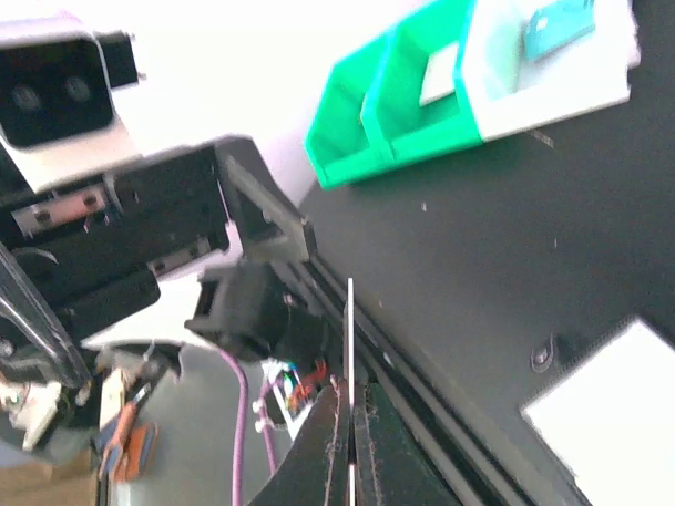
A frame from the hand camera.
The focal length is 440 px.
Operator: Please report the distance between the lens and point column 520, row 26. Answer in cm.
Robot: It's 43.8 cm away.
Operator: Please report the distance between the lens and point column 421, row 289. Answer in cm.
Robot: It's 41.6 cm away.
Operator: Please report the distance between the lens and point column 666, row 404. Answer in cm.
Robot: It's 23.6 cm away.
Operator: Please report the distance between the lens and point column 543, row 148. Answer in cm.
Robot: It's 38.0 cm away.
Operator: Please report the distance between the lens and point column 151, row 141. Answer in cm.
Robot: It's 60.8 cm away.
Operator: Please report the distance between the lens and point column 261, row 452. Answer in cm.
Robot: It's 48.0 cm away.
